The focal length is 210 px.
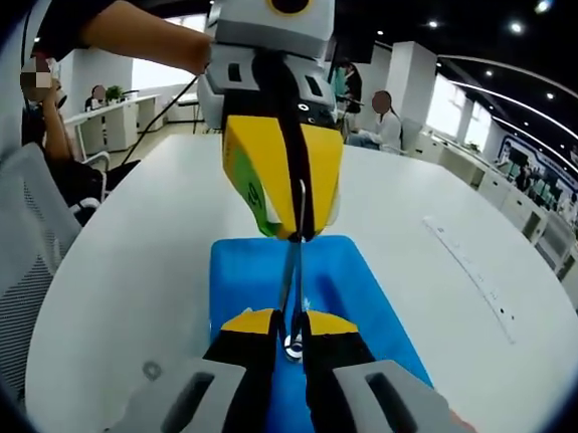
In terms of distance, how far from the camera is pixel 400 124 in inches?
71.73

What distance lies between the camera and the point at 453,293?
0.663 ft

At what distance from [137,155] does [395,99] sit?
4.336 metres

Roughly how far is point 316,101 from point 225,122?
0.053 m

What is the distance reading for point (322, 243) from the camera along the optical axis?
187 millimetres

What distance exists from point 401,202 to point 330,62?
184.0 centimetres

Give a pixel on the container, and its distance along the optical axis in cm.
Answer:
(346, 282), 18.1 cm

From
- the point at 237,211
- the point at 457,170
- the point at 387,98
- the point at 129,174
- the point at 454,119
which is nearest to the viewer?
the point at 237,211

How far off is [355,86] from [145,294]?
2704mm

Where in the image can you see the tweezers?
[287,269]

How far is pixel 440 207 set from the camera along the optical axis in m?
0.417

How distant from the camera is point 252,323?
0.287 ft

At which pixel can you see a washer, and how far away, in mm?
[292,350], 137 mm

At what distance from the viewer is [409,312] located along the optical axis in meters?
0.181

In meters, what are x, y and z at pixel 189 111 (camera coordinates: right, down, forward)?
(-2.014, -2.127, 3.572)

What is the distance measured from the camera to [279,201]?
0.261 ft

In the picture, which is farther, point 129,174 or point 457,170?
point 457,170

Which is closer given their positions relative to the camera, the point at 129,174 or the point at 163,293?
the point at 163,293

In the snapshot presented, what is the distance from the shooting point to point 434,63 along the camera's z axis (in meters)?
2.541

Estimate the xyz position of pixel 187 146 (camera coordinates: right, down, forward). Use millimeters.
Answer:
(-268, -185, 494)
